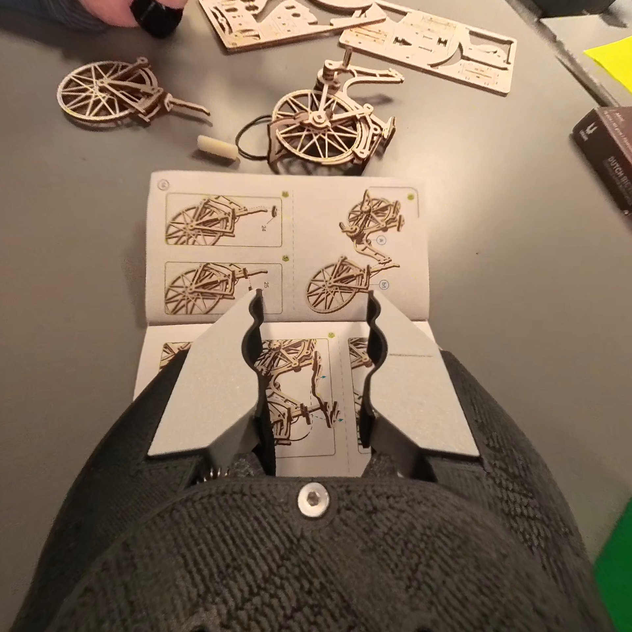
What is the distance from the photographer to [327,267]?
0.531ft

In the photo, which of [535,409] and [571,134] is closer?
[535,409]

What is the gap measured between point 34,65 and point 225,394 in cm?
33.0

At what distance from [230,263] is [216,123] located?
0.131 meters

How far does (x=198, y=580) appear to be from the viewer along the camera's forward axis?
0.134 ft

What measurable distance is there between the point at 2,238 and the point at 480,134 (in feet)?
1.157

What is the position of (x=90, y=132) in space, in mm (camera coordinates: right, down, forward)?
(-165, -134, 194)

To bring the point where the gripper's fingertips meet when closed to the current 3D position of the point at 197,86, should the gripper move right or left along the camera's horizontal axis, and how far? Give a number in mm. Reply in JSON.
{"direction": "left", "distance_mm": 98}

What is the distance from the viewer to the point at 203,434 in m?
0.066

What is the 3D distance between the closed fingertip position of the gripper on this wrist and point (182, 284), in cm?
7.7

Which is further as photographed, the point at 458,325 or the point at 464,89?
the point at 464,89

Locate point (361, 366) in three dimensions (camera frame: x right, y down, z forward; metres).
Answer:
(0.026, 0.029, 0.151)

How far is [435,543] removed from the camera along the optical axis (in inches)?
1.76

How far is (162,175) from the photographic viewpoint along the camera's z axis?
0.531 feet

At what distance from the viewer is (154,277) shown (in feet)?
0.502

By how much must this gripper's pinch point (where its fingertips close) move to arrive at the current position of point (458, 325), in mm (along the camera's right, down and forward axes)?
(88, 20, 11)

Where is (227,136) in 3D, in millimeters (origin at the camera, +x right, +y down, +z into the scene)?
(-67, -137, 203)

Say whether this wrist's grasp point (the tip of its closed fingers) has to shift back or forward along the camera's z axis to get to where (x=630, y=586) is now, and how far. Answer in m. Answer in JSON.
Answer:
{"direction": "back", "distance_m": 0.044}

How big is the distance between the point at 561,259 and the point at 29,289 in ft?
1.116

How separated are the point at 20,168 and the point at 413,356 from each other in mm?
274

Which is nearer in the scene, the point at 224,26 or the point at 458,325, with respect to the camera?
the point at 458,325

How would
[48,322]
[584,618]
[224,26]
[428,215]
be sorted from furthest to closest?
[224,26] → [428,215] → [48,322] → [584,618]

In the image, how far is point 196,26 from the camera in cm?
24.6

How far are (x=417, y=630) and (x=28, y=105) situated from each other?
0.345 m

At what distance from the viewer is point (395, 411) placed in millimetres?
71

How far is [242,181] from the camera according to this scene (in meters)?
0.166

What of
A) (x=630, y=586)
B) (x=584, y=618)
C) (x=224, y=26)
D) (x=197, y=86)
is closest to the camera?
(x=584, y=618)
